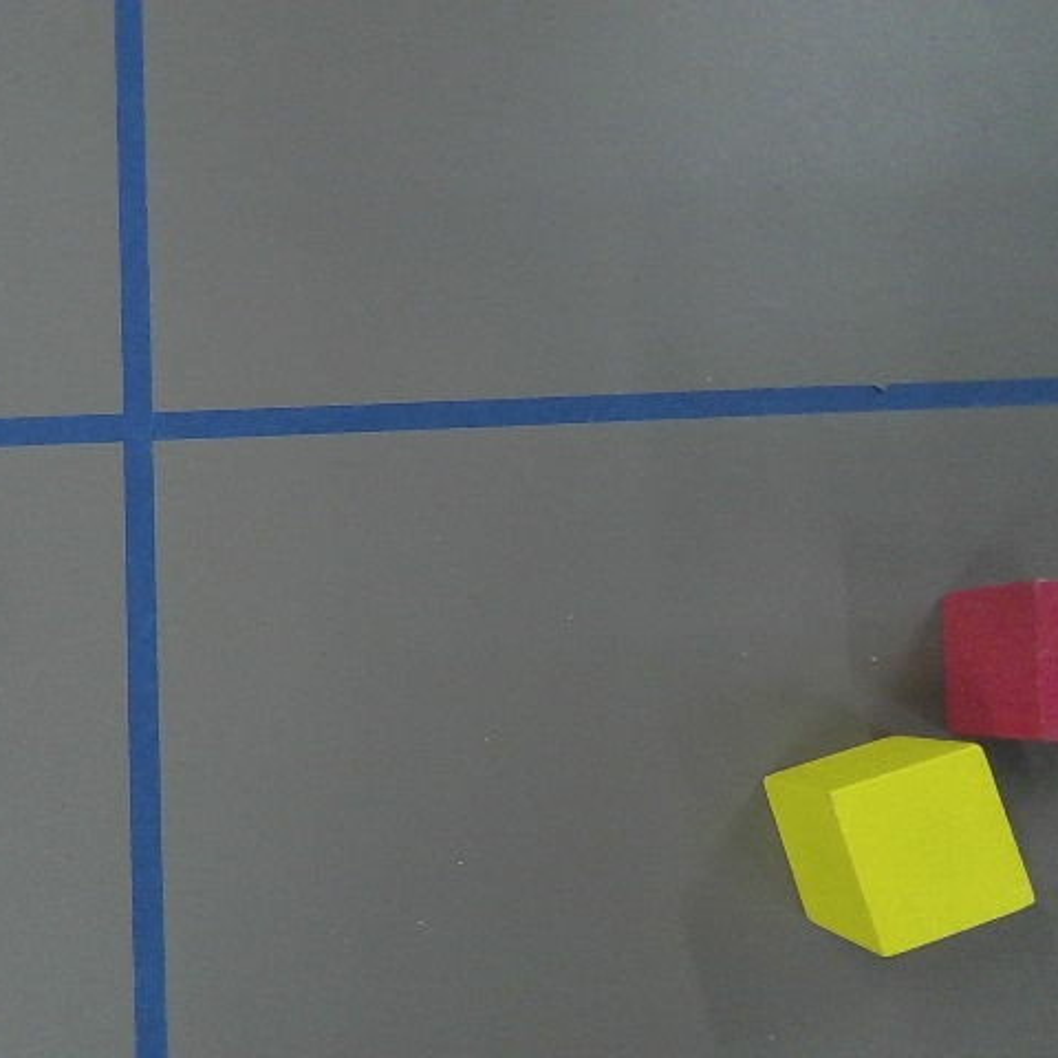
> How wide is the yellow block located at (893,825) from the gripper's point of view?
Around 68 millimetres
